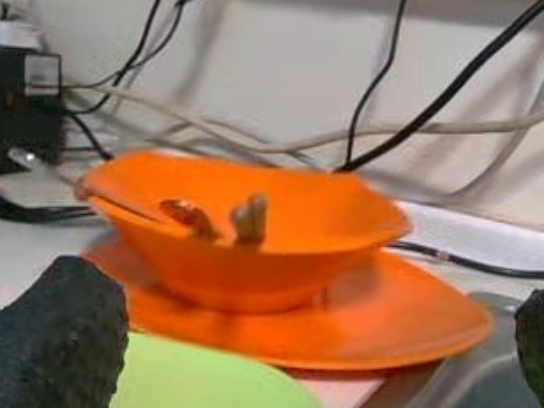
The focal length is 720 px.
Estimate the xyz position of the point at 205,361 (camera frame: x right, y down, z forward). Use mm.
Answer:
(-28, 66, 293)

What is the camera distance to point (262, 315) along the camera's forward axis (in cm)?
37.5

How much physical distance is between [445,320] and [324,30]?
27.6cm

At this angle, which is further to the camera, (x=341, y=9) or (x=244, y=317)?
(x=341, y=9)

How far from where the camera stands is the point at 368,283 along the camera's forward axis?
430 mm

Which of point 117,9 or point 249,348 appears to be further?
point 117,9

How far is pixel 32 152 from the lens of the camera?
638mm

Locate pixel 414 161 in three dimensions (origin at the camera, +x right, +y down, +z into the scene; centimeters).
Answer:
(11.1, -3.2, 55.0)

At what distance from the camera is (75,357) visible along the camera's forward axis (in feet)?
0.25

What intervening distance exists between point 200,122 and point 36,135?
0.505ft

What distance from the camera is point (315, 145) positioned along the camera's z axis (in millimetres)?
556

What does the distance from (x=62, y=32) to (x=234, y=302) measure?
1.437 ft

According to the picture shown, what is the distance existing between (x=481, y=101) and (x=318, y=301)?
212 millimetres

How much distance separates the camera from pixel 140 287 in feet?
1.27

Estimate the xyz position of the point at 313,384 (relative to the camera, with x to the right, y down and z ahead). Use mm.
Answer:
(19, 82, 316)

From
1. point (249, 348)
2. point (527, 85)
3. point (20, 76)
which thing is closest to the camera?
point (249, 348)

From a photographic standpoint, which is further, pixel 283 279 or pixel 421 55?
pixel 421 55

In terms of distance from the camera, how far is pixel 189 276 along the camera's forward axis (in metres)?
0.35

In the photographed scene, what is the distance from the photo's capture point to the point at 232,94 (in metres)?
0.61

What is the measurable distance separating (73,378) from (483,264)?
1.521 feet

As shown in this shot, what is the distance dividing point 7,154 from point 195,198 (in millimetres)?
229

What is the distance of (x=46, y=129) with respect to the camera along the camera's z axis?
64.9cm

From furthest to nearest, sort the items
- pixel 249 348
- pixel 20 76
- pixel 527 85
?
1. pixel 20 76
2. pixel 527 85
3. pixel 249 348
